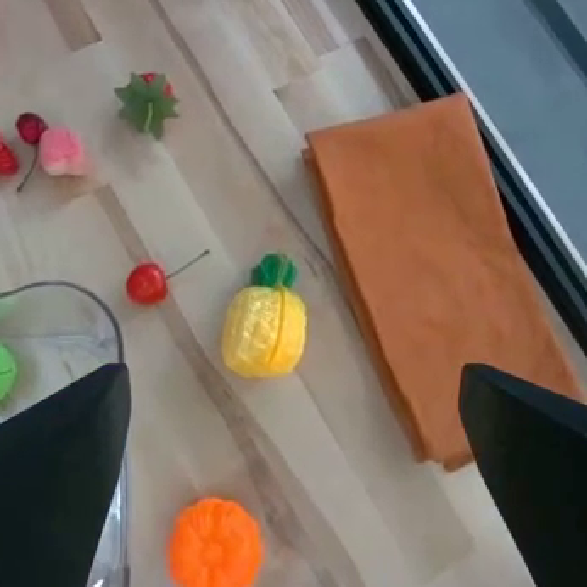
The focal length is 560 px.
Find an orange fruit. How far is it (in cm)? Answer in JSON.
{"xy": [216, 547], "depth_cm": 29.1}
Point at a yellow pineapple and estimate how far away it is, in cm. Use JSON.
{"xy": [262, 329], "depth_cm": 31.1}
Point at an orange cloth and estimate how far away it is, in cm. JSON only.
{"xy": [440, 260], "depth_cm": 37.1}
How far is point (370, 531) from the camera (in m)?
0.340
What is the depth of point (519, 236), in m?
0.386
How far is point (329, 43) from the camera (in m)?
0.408
